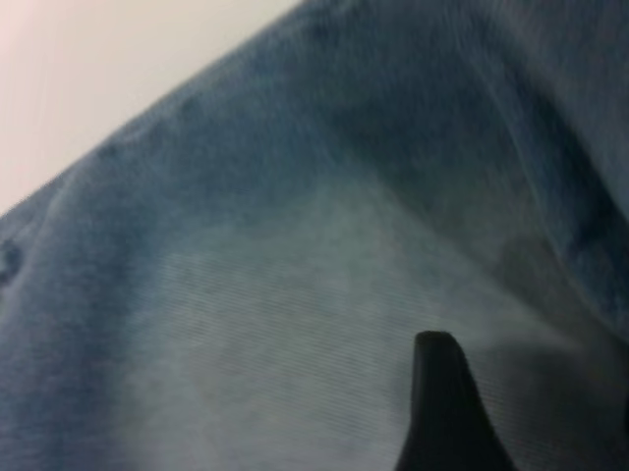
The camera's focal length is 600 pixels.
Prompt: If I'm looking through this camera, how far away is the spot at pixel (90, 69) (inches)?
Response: 10.6 inches

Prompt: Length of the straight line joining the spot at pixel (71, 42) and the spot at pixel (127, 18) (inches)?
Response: 1.1 inches

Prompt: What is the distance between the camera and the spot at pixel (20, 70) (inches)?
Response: 10.9 inches

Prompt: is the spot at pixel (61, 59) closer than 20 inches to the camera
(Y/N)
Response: Y

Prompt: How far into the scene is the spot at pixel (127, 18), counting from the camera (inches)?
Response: 10.7 inches

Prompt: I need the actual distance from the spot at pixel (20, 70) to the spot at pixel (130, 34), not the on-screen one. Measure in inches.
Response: 2.2 inches

